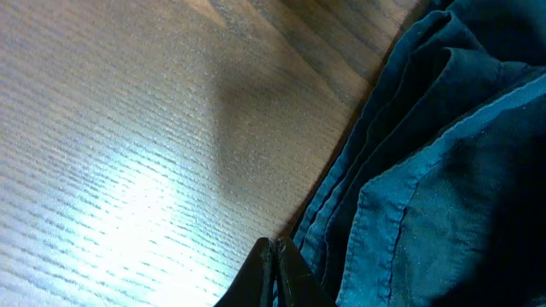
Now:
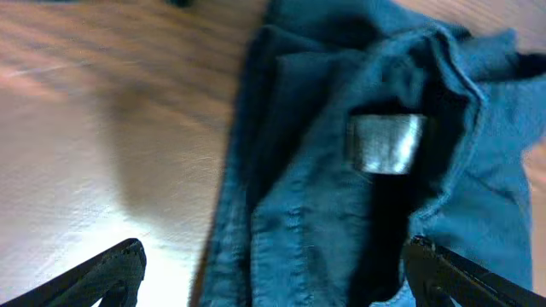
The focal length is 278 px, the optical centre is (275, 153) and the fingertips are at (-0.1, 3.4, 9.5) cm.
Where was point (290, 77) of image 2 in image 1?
[455, 69]
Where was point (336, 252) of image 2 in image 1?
[428, 270]
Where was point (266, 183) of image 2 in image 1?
[388, 162]
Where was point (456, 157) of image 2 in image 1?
out of view
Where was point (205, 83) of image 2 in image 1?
[350, 50]
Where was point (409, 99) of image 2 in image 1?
out of view
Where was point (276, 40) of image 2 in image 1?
[451, 32]
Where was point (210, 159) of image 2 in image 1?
[332, 128]
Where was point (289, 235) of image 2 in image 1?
[388, 227]
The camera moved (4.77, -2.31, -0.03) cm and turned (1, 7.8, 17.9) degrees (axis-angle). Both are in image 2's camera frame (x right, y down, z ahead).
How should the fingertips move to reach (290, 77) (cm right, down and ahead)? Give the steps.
In image 1: (455, 69)
Lens distortion: small
With the camera's turn undone = (455, 69) rotated by (-1, -7.8, -17.9) degrees = (375, 38)
Disparity in x = 375 - 290 = 85 px
Pixels from centre = 375 - 275 = 100 px
Depth = (focal length · move right - pixels from centre · move ahead) / disparity = (278 · 4.77 - 100 · (-0.03)) / 85 = (1326.06 - (-3)) / 85 = 1329.06 / 85 = 15.6 cm
Right of the camera = (x - centre x) · depth / focal length = (290 - 275) · 15.6 / 278 = 0.8 cm
Down from the camera = (y - centre y) · depth / focal length = (77 - 153) · 15.6 / 278 = -4.3 cm
From the fingertips = (right, down, depth) - fingertips = (0.8, -4.3, 15.6) - (-0.1, 3.4, 9.5) = (0.9, -7.7, 6.1) cm
Between the fingers? no
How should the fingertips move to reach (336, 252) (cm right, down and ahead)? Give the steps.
In image 1: (428, 270)
Lens distortion: small
With the camera's turn undone = (428, 270) rotated by (-1, -7.8, -17.9) degrees = (410, 223)
Disparity in x = 410 - 336 = 74 px
Pixels from centre = 410 - 275 = 135 px
Depth = (focal length · move right - pixels from centre · move ahead) / disparity = (278 · 4.77 - 135 · (-0.03)) / 74 = (1326.06 - (-4.05)) / 74 = 1330.11 / 74 = 18.0 cm
Right of the camera = (x - centre x) · depth / focal length = (336 - 275) · 18.0 / 278 = 3.9 cm
Down from the camera = (y - centre y) · depth / focal length = (252 - 153) · 18.0 / 278 = 6.4 cm
From the fingertips = (right, down, depth) - fingertips = (3.9, 6.4, 18.0) - (-0.1, 3.4, 9.5) = (4.0, 3.0, 8.5) cm
Between the fingers? no
